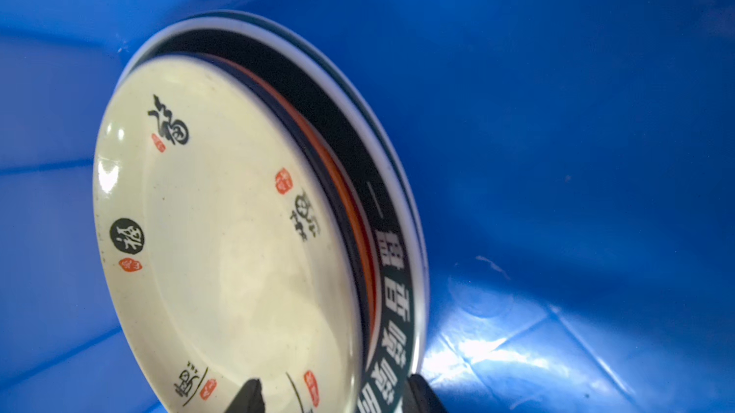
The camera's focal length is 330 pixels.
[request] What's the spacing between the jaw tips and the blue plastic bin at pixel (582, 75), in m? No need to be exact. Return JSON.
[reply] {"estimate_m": 0.11}
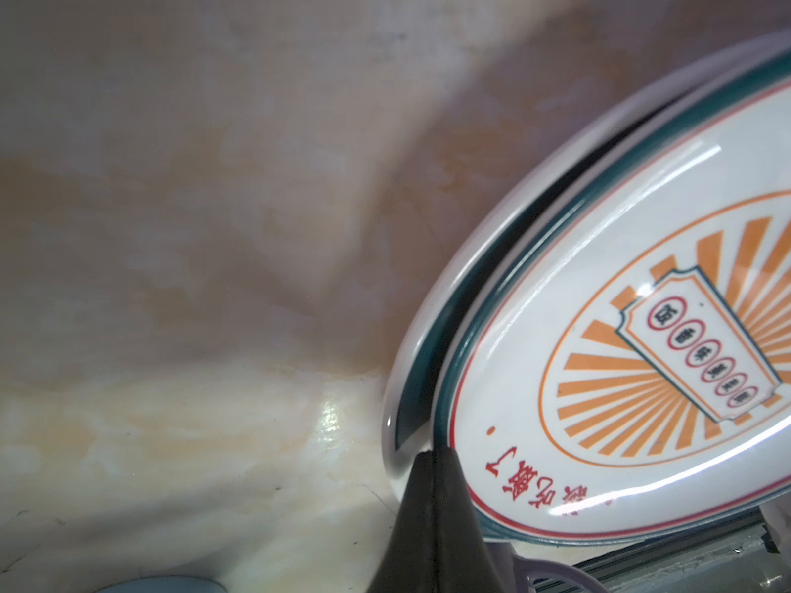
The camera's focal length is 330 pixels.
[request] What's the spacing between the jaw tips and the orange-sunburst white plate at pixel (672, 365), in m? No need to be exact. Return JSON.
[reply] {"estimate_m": 0.09}
